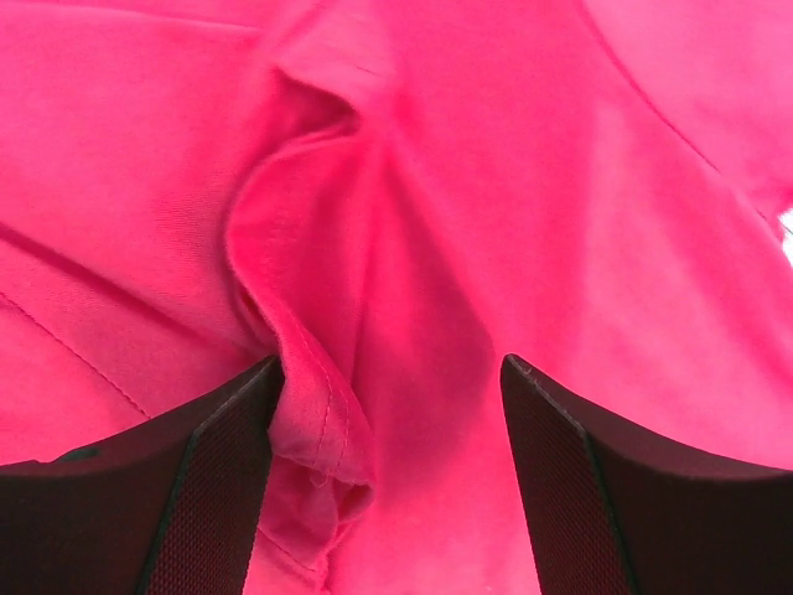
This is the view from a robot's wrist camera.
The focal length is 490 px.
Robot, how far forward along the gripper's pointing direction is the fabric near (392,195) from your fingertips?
about 3.8 cm
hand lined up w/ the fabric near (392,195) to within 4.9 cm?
yes
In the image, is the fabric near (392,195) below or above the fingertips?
above
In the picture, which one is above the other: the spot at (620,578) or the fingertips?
the fingertips
